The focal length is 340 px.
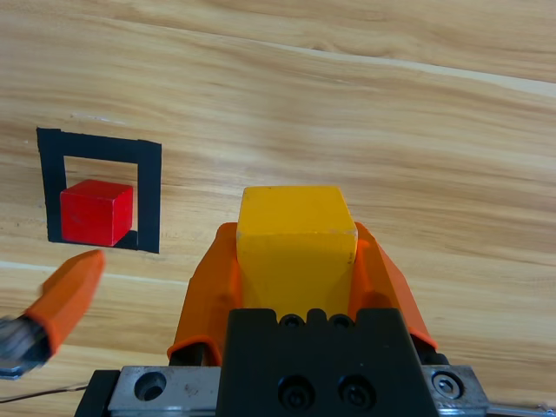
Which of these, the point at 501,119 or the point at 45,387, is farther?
the point at 45,387

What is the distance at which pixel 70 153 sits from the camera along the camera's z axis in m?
0.28

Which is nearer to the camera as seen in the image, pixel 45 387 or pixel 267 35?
pixel 267 35

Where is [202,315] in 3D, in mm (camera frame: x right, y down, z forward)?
(-21, 28, 95)

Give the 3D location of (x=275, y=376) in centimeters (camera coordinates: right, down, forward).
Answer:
(0.0, 3.2, 6.7)

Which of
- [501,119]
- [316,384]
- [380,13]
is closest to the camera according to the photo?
[316,384]

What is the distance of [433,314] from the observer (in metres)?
0.34

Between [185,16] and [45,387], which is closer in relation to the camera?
[185,16]

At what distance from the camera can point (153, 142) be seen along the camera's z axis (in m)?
0.28

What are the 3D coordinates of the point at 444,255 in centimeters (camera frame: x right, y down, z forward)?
(15.8, 3.8, 32.1)

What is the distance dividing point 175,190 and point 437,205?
9.13 inches

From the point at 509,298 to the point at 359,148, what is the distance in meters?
0.22

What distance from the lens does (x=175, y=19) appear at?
250 mm

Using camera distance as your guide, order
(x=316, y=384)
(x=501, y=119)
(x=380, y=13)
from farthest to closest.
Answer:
1. (x=501, y=119)
2. (x=380, y=13)
3. (x=316, y=384)

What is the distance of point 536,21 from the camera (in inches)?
9.93

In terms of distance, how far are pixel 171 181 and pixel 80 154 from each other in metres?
0.08

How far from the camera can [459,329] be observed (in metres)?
0.35

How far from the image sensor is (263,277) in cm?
12.3

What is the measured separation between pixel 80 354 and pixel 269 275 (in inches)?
13.29

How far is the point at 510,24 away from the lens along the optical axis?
0.830ft

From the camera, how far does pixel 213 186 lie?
29.5 cm

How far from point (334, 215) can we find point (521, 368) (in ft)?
1.27

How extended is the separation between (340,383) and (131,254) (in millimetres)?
292
